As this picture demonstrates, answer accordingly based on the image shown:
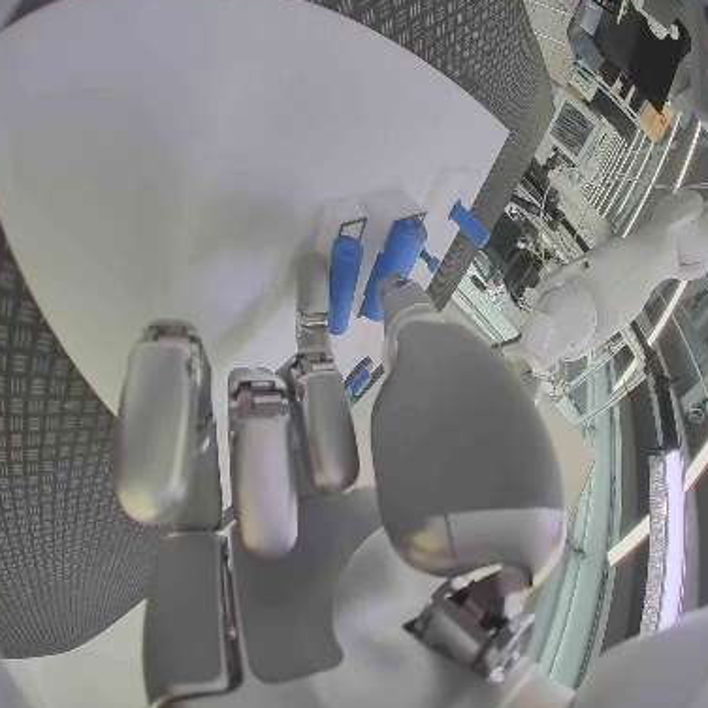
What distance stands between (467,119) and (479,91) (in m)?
0.021

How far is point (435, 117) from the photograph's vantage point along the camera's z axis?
125 mm

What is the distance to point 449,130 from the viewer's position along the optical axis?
144mm

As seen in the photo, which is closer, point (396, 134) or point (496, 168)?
point (396, 134)

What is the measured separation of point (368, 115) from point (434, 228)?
15.9cm

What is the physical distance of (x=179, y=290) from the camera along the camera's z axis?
81 millimetres

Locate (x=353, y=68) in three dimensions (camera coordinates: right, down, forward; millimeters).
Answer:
(-1, -87, 72)

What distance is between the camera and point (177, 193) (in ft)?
0.197

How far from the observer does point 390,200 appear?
13.9 cm

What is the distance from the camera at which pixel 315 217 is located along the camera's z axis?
4.41 inches

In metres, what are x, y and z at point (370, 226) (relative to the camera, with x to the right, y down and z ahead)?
(0.008, -0.054, 0.128)

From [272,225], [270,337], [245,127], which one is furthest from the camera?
[270,337]

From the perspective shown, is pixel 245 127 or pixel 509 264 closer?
pixel 245 127

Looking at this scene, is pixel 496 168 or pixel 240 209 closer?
pixel 240 209

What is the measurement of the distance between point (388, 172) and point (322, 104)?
0.208 ft

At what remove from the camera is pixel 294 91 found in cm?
6.5

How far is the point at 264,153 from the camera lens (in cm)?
7.3

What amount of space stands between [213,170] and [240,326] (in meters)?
0.067

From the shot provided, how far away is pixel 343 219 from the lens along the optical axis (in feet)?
0.364

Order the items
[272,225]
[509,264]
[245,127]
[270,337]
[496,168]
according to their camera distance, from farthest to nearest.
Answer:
[509,264], [496,168], [270,337], [272,225], [245,127]

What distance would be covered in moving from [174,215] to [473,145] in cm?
23.8

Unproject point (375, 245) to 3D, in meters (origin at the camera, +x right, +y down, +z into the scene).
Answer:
(0.013, -0.051, 0.142)

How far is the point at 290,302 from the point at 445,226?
0.666 ft
